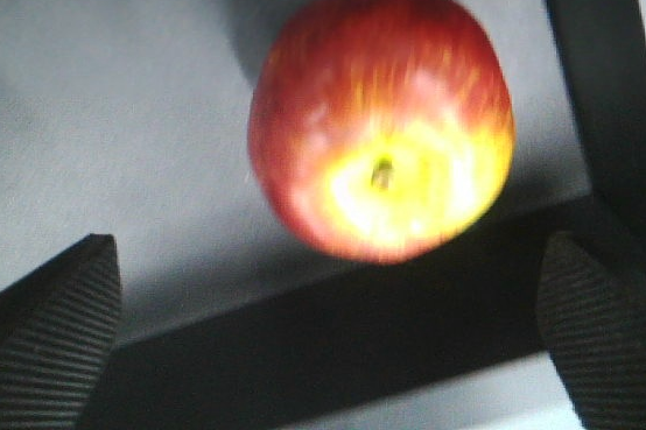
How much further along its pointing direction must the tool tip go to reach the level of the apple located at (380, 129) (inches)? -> 1.0
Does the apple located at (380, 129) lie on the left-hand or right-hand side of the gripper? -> right
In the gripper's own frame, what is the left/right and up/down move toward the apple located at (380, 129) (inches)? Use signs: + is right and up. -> (0.5, 0.9)
